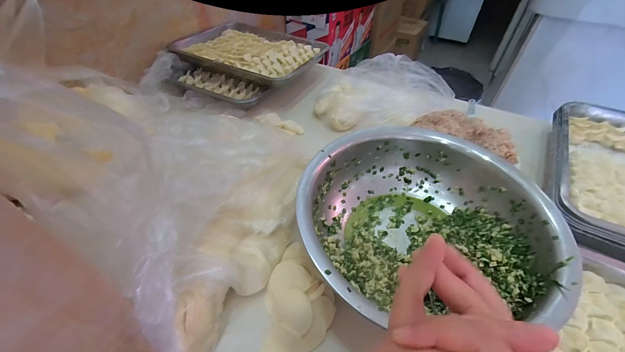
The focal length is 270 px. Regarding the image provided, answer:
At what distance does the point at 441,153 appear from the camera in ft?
1.580

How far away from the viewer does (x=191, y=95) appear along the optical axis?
26.86 inches

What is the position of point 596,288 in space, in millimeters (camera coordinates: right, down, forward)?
(379, 150, 364)

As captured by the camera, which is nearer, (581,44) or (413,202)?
(413,202)

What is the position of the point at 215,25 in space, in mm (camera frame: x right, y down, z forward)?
(-314, -485, 880)

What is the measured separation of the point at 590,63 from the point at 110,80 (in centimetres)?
196.8

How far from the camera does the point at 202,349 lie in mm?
309

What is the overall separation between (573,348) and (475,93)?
116.5 cm

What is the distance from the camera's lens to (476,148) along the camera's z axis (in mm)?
452

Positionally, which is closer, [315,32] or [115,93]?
[115,93]

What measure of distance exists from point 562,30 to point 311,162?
1.626 m

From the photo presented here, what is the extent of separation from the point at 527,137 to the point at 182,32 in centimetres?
95.8

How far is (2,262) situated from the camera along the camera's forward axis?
0.146 metres

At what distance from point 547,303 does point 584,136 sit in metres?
0.473

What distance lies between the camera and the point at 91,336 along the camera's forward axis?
215 millimetres

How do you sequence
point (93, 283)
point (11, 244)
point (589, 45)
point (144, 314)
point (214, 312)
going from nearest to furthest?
point (11, 244)
point (93, 283)
point (144, 314)
point (214, 312)
point (589, 45)

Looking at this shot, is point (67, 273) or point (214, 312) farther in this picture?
point (214, 312)

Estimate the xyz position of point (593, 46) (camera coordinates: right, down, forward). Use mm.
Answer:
(1318, -607, 1280)

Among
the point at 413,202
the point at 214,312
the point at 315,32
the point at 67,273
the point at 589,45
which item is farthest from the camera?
the point at 589,45

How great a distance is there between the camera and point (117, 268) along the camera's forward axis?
21.5cm

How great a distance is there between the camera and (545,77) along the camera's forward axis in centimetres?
143.9

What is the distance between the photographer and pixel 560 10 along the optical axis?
136.5cm

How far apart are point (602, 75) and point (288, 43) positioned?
158.8 cm
